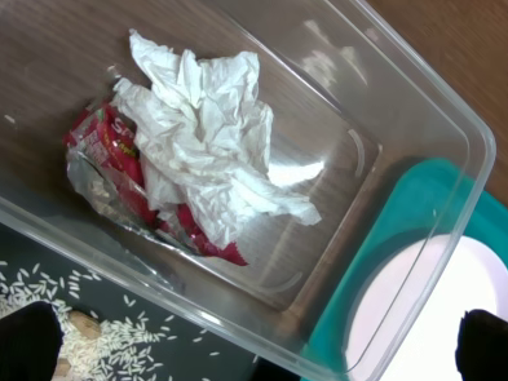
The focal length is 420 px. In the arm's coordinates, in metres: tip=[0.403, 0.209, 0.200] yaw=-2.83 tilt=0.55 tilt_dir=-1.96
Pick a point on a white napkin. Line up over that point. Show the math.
White napkin: pixel (202, 119)
Spot straight below the gripper: (153, 219)
Error right in the image ~ 0.030 m
Error up in the image ~ 0.063 m
Image right, in the arm's axes = (cos(yaw), sin(yaw)) = (cos(-2.83), sin(-2.83)) = (-0.952, -0.307)
Image up, in the arm's axes = (-sin(yaw), cos(yaw)) = (0.307, -0.952)
Move = error right * image right + error up * image up = 0.030 * (-0.952, -0.307) + 0.063 * (0.307, -0.952) = (-0.009, -0.069) m
Target = tip + move = (0.403, 0.209) + (-0.009, -0.069) = (0.394, 0.140) m
Distance to move = sqrt((-0.009)**2 + (-0.069)**2) = 0.070 m
Lined up before the move (within 0.02 m)? 0.070 >= 0.02, so no
